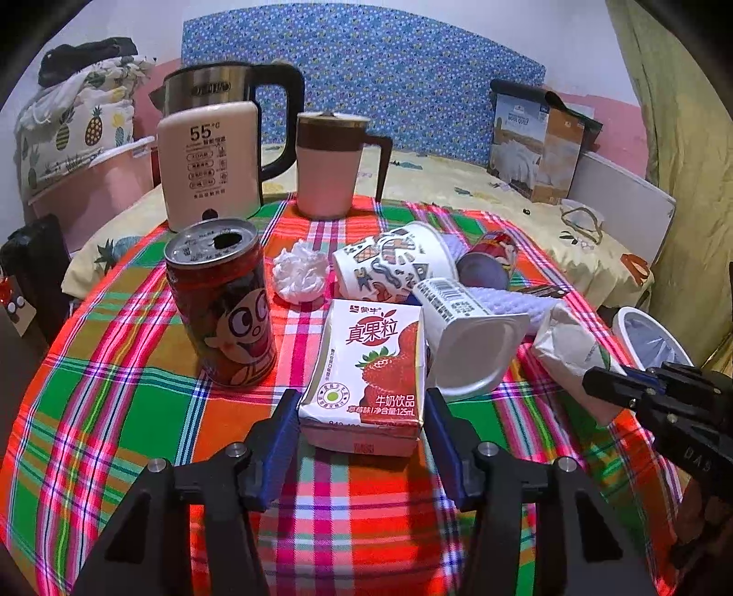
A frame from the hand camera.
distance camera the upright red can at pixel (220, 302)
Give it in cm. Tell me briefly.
About 11.3 cm from the camera.
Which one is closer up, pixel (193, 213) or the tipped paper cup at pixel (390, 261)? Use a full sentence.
The tipped paper cup at pixel (390, 261) is the nearer one.
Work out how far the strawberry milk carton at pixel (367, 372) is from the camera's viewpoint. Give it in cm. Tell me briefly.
Close to 12.2 cm.
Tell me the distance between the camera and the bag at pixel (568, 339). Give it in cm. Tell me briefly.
14.7 cm, roughly.
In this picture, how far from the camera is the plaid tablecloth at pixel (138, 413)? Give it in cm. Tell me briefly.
Close to 12.3 cm.
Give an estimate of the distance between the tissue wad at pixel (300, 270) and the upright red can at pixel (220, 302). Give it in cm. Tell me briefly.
They're about 8.9 cm apart.
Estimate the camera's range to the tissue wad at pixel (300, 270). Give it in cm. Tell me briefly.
Estimated at 19.6 cm.
